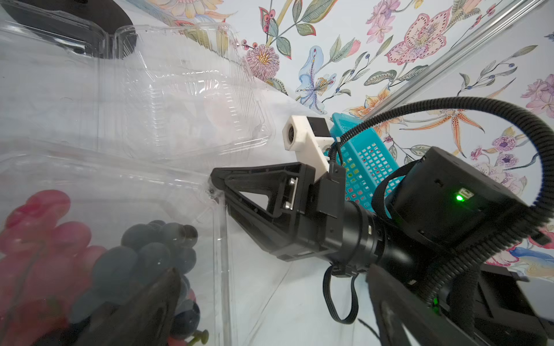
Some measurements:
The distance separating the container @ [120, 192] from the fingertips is 15.7 cm.
